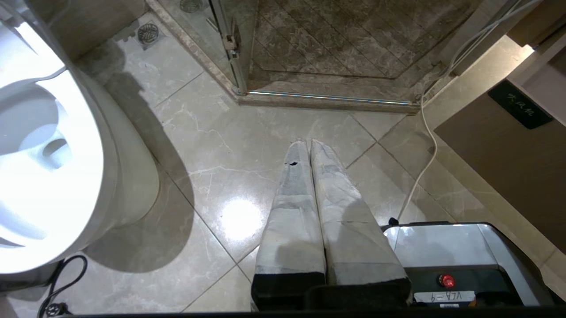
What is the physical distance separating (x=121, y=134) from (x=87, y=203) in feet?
1.134

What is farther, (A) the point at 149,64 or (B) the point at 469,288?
(A) the point at 149,64

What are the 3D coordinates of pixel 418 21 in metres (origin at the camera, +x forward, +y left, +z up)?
(1.043, -0.495, 0.526)

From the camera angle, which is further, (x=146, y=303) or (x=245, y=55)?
(x=245, y=55)

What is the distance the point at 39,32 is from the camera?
56.9 cm

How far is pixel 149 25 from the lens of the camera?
107.3 cm

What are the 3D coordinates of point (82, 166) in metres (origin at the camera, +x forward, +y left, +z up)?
(0.538, 0.377, -0.003)

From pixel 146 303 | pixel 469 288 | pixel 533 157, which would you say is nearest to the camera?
pixel 533 157

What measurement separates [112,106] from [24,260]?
1.738ft

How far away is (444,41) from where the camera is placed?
1.025 m

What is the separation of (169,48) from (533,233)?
4.459ft

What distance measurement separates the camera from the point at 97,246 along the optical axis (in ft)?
2.901

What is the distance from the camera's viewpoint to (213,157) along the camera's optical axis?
0.948 meters

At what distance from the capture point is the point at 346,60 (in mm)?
1002

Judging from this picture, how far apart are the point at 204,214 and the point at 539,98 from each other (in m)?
0.953

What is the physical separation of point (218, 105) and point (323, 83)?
37.2 cm

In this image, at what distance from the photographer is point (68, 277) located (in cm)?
86.7

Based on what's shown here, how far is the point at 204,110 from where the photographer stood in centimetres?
98.7

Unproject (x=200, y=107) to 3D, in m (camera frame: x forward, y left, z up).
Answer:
(0.990, 0.286, 0.200)

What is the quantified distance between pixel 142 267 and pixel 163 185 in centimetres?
25.5

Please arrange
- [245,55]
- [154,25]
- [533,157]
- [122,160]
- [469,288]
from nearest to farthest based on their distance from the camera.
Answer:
[533,157], [469,288], [122,160], [245,55], [154,25]

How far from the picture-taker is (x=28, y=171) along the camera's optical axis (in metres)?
0.700

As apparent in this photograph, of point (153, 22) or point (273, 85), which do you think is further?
point (153, 22)
